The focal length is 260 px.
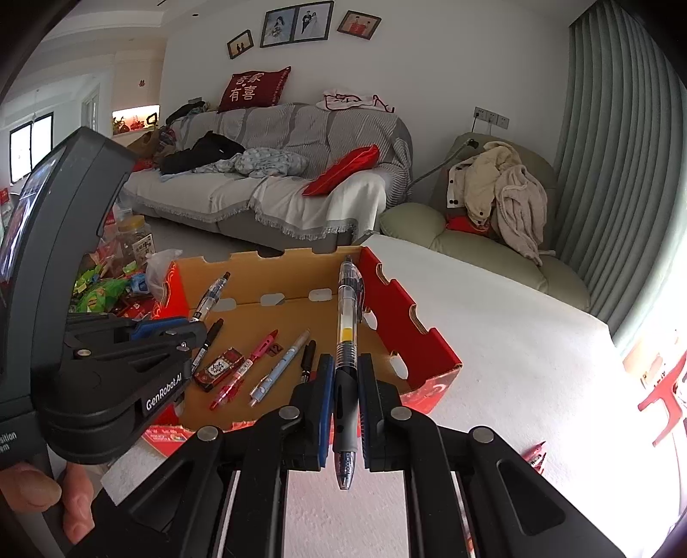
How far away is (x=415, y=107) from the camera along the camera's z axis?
148.6 cm

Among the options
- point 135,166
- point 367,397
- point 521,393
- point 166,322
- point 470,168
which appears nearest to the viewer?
point 367,397

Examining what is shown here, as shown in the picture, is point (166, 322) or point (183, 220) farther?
point (183, 220)

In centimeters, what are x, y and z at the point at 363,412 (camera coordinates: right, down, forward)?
(0.6, 3.9, 8.1)

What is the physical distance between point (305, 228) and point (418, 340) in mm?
991

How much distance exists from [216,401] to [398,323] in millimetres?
233

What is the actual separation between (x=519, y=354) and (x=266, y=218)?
120.1cm

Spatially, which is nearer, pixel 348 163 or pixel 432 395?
pixel 432 395

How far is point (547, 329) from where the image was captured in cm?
43.6

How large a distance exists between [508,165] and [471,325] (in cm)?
121.8

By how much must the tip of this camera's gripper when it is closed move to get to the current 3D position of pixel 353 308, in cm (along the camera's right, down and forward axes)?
(0.4, -2.8, 2.3)

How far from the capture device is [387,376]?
12.45 inches

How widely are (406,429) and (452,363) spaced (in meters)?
0.188

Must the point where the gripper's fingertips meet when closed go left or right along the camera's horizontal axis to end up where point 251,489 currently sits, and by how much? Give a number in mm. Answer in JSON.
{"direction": "left", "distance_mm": 22}

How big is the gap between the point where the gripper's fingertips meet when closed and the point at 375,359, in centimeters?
21.7

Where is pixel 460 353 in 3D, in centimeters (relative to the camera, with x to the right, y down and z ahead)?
(17.2, 9.0, 36.4)

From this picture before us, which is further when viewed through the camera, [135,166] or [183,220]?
[135,166]

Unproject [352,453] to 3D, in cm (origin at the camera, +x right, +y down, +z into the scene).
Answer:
(0.3, 6.3, 9.1)

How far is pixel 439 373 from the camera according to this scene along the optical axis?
25.0cm

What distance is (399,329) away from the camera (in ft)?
1.055

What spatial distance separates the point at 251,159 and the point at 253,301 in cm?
148.9

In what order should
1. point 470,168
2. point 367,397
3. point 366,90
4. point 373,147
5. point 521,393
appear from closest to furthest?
point 367,397 → point 521,393 → point 373,147 → point 470,168 → point 366,90

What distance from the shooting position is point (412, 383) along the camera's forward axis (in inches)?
11.73

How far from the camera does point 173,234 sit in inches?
62.31

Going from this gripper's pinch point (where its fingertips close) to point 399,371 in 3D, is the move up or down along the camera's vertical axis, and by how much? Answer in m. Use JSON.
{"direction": "down", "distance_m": 0.062}

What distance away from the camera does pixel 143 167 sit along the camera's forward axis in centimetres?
175.6

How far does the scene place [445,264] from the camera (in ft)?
1.941
